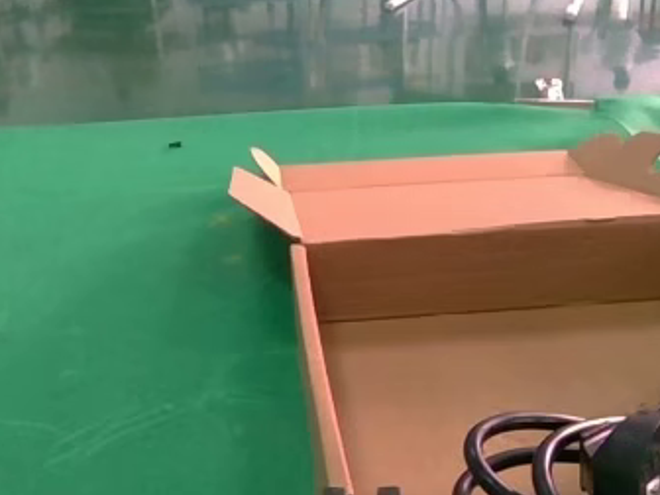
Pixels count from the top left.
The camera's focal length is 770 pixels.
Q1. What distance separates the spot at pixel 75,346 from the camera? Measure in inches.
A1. Around 17 in

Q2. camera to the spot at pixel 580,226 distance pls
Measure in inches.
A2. Around 17 in

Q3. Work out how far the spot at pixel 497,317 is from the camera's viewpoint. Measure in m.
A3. Around 0.45 m

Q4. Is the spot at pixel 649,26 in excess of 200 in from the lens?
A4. No

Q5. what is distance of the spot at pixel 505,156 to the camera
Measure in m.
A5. Around 0.61 m

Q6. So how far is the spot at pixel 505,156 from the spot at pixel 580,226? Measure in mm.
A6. Around 188 mm

